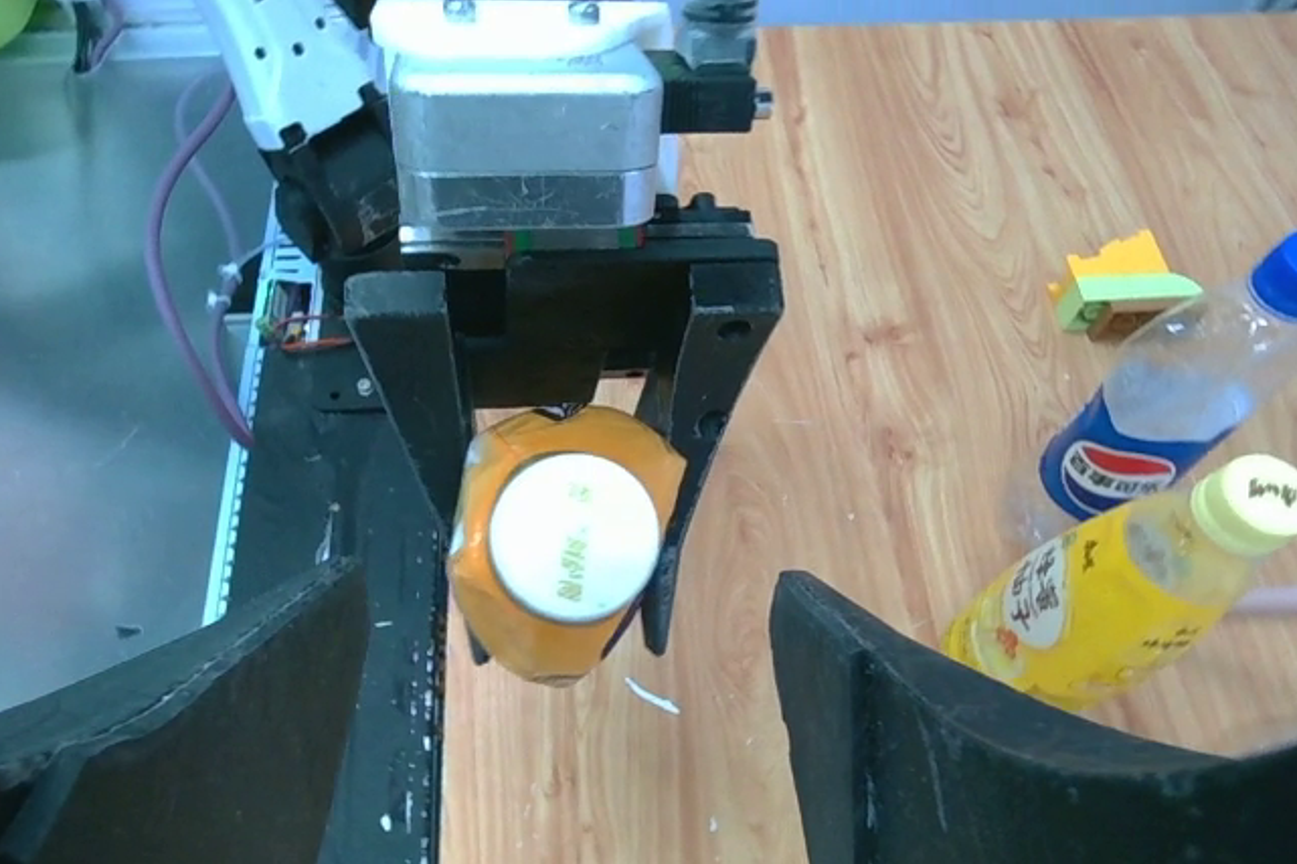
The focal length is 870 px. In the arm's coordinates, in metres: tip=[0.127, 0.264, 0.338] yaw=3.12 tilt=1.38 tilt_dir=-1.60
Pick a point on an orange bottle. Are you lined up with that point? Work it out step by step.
Orange bottle: pixel (569, 484)
Going straight down, the gripper lands at: (565, 585)
Error right in the image ≈ 0.001 m
Error up in the image ≈ 0.017 m
Image right, in the arm's axes = (cos(yaw), sin(yaw)) = (cos(3.12), sin(3.12)) = (-1.000, 0.022)
Image up, in the arm's axes = (-sin(yaw), cos(yaw)) = (-0.022, -1.000)
Move = error right × image right + error up × image up = 0.001 × (-1.000, 0.022) + 0.017 × (-0.022, -1.000) = (-0.001, -0.017) m
New position = tip + move = (0.127, 0.264) + (-0.001, -0.017) = (0.126, 0.247) m
Distance to move = √((-0.001)² + (-0.017)²) = 0.017 m
Lined up (within 0.02 m)? 0.017 < 0.02, so yes
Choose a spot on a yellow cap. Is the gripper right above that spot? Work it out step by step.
Yellow cap: pixel (1255, 498)
Going straight down, the gripper lands at: (565, 585)
Error right in the image ≈ 0.222 m
Error up in the image ≈ 0.072 m
Image right, in the arm's axes = (cos(yaw), sin(yaw)) = (cos(3.12), sin(3.12)) = (-1.000, 0.022)
Image up, in the arm's axes = (-sin(yaw), cos(yaw)) = (-0.022, -1.000)
Move = error right × image right + error up × image up = 0.222 × (-1.000, 0.022) + 0.072 × (-0.022, -1.000) = (-0.224, -0.067) m
New position = tip + move = (0.127, 0.264) + (-0.224, -0.067) = (-0.097, 0.197) m
Distance to move = √((-0.224)² + (-0.067)²) = 0.234 m
Lined up (within 0.02 m)? 0.234 ≥ 0.02, so no
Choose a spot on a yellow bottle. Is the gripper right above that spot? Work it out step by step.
Yellow bottle: pixel (1093, 614)
Going straight down, the gripper lands at: (565, 585)
Error right in the image ≈ 0.208 m
Error up in the image ≈ 0.061 m (measured parallel to the ground, though from here the point appears below the landing spot)
Image right, in the arm's axes = (cos(yaw), sin(yaw)) = (cos(3.12), sin(3.12)) = (-1.000, 0.022)
Image up, in the arm's axes = (-sin(yaw), cos(yaw)) = (-0.022, -1.000)
Move = error right × image right + error up × image up = 0.208 × (-1.000, 0.022) + 0.061 × (-0.022, -1.000) = (-0.209, -0.056) m
New position = tip + move = (0.127, 0.264) + (-0.209, -0.056) = (-0.082, 0.208) m
Distance to move = √((-0.209)² + (-0.056)²) = 0.216 m
Lined up (within 0.02 m)? 0.216 ≥ 0.02, so no
